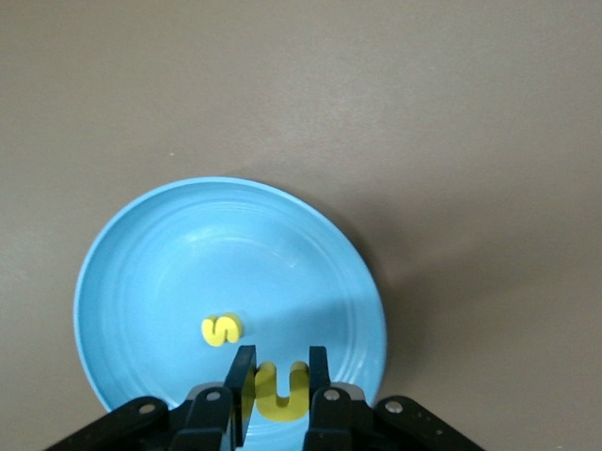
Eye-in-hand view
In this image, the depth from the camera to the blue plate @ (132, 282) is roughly 24 centimetres.
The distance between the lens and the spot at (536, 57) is 20 centimetres.
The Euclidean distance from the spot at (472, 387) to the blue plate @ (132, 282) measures 23 centimetres.
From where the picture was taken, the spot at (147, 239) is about 24 centimetres away.
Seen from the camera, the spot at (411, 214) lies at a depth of 22 centimetres.
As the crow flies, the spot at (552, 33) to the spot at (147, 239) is 27 centimetres.
